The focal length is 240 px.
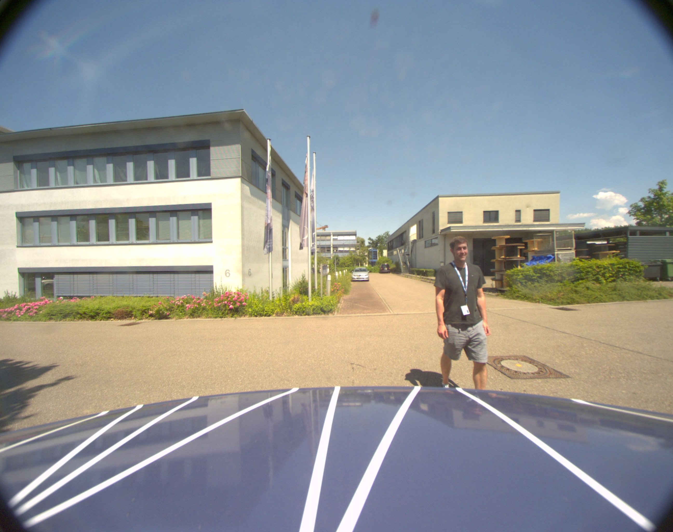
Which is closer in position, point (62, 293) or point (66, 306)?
point (66, 306)

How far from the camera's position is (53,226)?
44.4 ft

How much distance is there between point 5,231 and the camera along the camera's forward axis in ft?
45.2

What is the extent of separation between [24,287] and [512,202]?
131ft

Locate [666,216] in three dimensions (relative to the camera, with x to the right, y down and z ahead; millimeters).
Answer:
(26846, -4258, 19276)

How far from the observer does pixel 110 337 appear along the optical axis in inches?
267

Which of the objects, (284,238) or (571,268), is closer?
(571,268)

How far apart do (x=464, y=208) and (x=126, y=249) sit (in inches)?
1154

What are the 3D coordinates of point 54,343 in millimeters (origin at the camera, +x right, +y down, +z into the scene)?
(-7595, 2012, 6328)

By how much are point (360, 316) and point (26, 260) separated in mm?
19665

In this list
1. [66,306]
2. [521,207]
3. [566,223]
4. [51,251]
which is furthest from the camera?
[521,207]

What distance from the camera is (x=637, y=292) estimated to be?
894cm

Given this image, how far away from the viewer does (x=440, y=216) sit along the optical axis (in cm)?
2636

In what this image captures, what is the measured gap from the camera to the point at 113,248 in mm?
12857

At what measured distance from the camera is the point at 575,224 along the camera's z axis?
883 inches

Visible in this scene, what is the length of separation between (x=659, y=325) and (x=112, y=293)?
70.9 feet

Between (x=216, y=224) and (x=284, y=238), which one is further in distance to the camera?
(x=284, y=238)

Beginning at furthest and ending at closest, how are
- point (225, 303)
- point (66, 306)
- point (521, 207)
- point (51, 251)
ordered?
point (521, 207)
point (51, 251)
point (66, 306)
point (225, 303)

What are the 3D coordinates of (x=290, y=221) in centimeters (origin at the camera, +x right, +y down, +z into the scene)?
(-384, -386, 1940)

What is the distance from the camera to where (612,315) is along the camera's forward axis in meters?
6.96

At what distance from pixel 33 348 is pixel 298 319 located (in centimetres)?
665

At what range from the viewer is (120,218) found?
12.9m

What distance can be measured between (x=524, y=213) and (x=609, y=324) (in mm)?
24683
